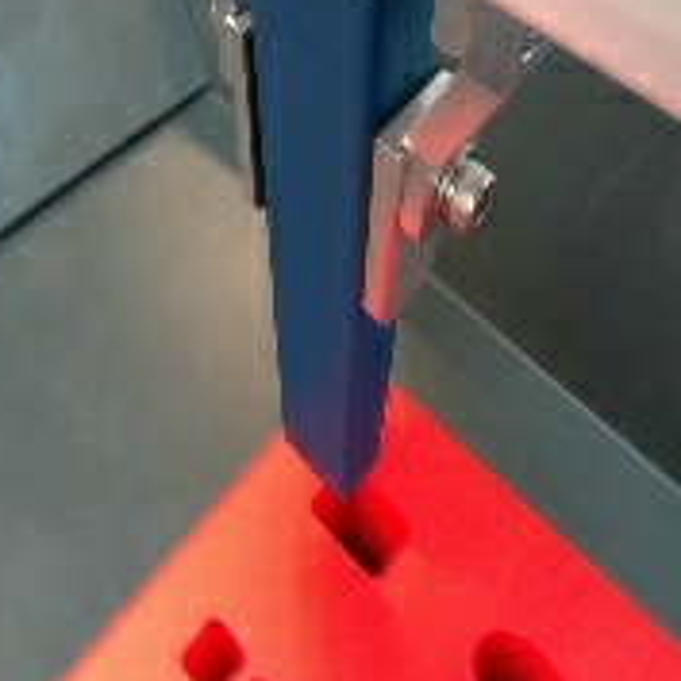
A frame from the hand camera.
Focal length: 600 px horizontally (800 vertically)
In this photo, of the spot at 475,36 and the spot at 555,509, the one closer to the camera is the spot at 475,36.
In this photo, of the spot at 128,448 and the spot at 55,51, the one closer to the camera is the spot at 128,448.
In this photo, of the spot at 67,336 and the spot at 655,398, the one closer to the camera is the spot at 655,398.
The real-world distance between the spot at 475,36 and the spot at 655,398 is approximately 24.7 centimeters.
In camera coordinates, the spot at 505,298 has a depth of 34.5 centimeters.
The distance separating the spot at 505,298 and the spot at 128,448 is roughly 21.7 centimeters.
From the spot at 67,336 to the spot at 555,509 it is 28.2 centimeters.
